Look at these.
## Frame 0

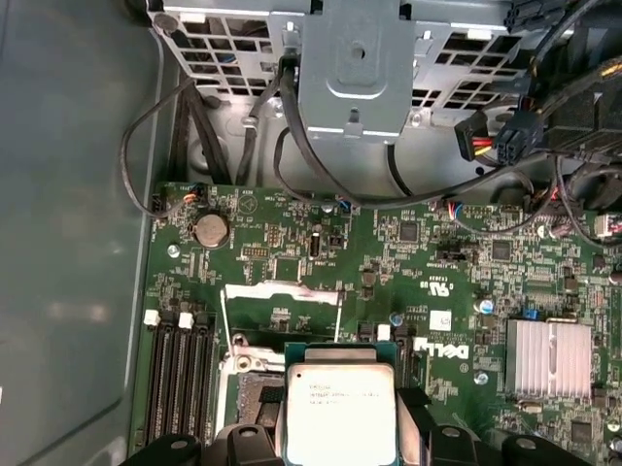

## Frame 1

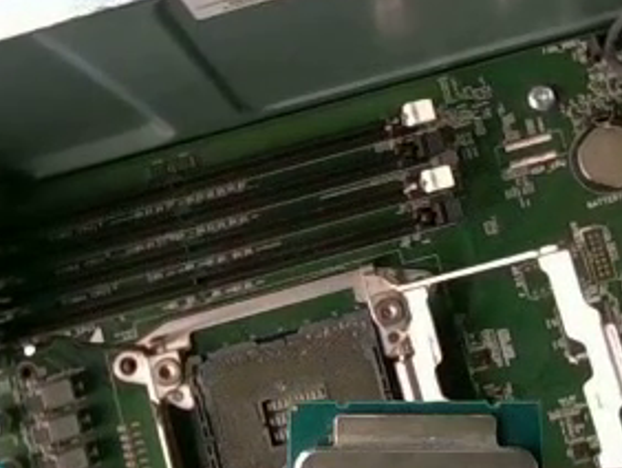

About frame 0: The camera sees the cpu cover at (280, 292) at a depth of 9 inches.
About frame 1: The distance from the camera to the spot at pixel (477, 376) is 11 inches.
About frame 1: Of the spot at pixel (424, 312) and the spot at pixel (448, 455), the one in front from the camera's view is the spot at pixel (448, 455).
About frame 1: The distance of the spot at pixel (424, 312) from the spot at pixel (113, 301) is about 4 inches.
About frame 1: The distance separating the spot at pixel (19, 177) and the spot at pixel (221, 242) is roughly 3 inches.
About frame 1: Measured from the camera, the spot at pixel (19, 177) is 11 inches away.
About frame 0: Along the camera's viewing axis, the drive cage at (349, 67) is 6 inches out.
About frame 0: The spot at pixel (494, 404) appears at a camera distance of 9 inches.
